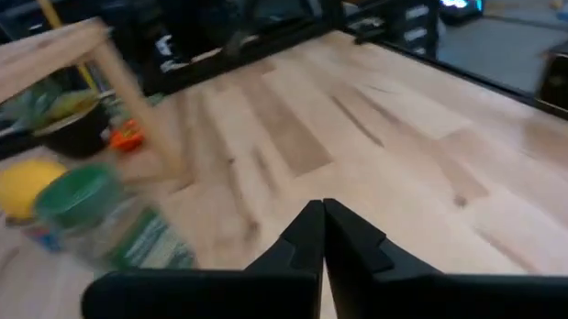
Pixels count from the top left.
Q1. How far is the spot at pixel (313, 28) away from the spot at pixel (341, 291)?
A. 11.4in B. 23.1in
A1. B

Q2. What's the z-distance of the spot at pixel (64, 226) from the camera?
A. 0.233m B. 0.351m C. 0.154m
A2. C

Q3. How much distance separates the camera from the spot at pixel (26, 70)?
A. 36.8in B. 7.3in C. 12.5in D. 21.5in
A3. B

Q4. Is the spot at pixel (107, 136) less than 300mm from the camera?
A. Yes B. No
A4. B

